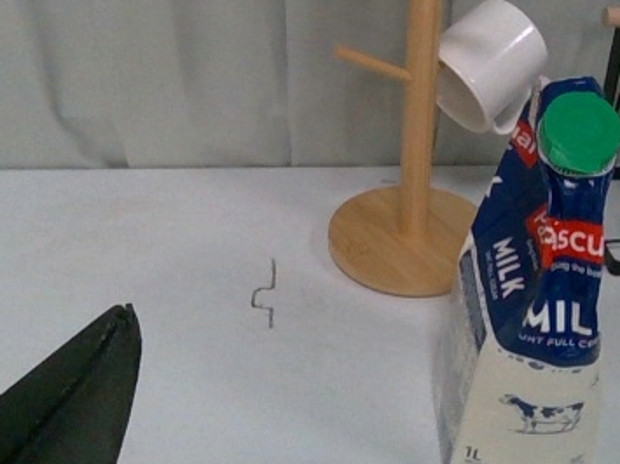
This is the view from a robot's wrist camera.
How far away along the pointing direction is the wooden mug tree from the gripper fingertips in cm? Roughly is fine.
about 34 centimeters
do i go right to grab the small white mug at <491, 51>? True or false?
true
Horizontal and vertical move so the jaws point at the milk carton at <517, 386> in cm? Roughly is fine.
right by 6 centimeters, down by 16 centimeters
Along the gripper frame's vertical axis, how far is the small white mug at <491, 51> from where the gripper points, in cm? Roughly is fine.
down by 9 centimeters
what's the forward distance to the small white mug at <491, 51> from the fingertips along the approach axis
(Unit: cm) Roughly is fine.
about 35 centimeters
